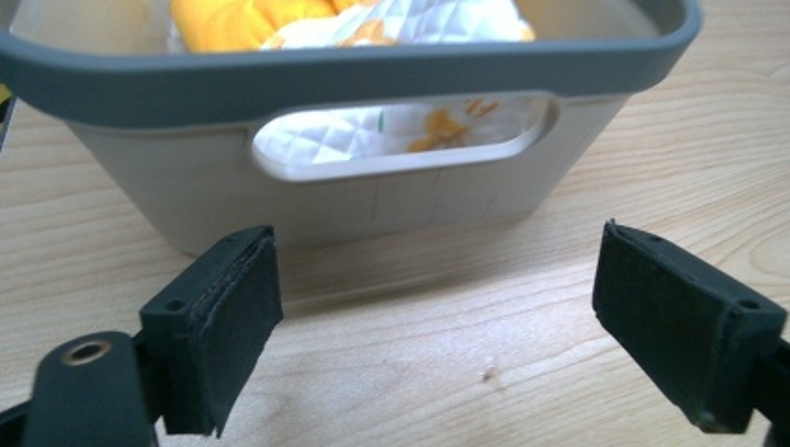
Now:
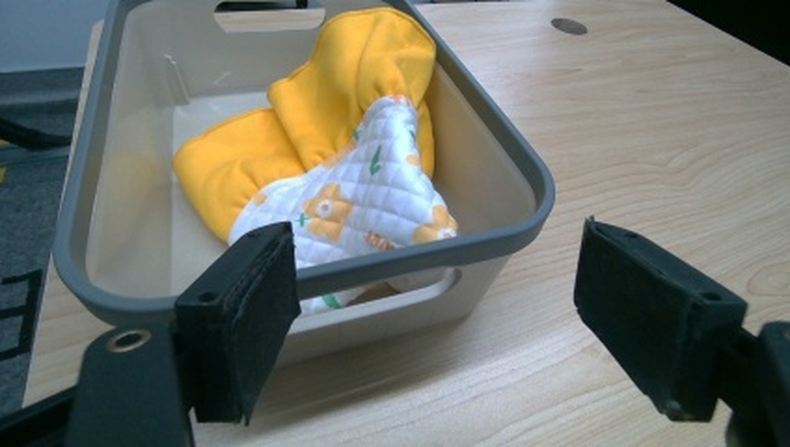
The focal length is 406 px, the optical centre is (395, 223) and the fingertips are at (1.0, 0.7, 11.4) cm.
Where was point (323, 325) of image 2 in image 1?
[355, 173]
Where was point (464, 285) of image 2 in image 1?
[553, 145]
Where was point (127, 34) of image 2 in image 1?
out of view
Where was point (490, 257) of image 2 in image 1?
[604, 92]
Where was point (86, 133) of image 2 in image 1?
out of view
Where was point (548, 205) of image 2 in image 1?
[693, 27]
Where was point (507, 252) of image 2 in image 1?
[627, 89]
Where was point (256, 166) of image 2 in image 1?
[273, 4]
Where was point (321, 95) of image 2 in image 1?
out of view
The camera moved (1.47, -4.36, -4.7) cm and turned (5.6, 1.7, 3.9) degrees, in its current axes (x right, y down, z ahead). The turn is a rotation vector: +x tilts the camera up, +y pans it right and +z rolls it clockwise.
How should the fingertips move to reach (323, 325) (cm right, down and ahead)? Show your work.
In image 1: (355, 173)
Lens distortion: small
Corrected for the turn = (355, 173) rotated by (-5.6, -1.7, -3.9) degrees = (341, 216)
Disparity in y = 216 - 325 = -109 px
Pixels from centre = 216 - 223 = -7 px
Depth = (focal length · move down - pixels from centre · move ahead) / disparity = (406 · (-4.36) - (-7) · (-4.7)) / (-109) = (-1770.16 - 32.9) / (-109) = -1803.06 / (-109) = 16.5 cm
Right of the camera = (x - centre x) · depth / focal length = (323 - 395) · 16.5 / 406 = -2.9 cm
Down from the camera = (y - centre y) · depth / focal length = (325 - 223) · 16.5 / 406 = 4.1 cm
From the fingertips = (right, down, depth) - fingertips = (-2.9, 4.1, 16.5) - (1.0, 0.7, 11.4) = (-3.9, 3.4, 5.1) cm
Would the fingertips close on that exact spot? no
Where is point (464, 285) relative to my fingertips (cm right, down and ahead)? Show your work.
In image 1: (553, 145)
Lens distortion: small
Corrected for the turn = (553, 145) rotated by (-5.6, -1.7, -3.9) degrees = (533, 176)
Disparity in y = 176 - 285 = -109 px
Pixels from centre = 176 - 223 = -47 px
Depth = (focal length · move down - pixels from centre · move ahead) / disparity = (406 · (-4.36) - (-47) · (-4.7)) / (-109) = (-1770.16 - 220.9) / (-109) = -1991.06 / (-109) = 18.3 cm
Right of the camera = (x - centre x) · depth / focal length = (464 - 395) · 18.3 / 406 = 3.1 cm
Down from the camera = (y - centre y) · depth / focal length = (285 - 223) · 18.3 / 406 = 2.8 cm
From the fingertips = (right, down, depth) - fingertips = (3.1, 2.8, 18.3) - (1.0, 0.7, 11.4) = (2.1, 2.1, 6.9) cm
Would the fingertips close on that exact spot? no
